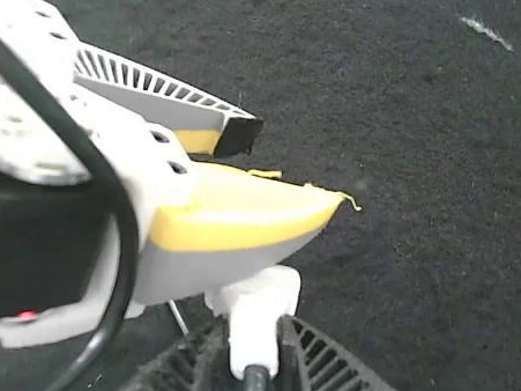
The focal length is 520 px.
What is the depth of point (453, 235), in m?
0.229
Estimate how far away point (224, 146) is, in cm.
16.2
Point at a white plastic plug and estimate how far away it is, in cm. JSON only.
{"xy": [255, 302], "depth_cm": 12.3}
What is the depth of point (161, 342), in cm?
20.4
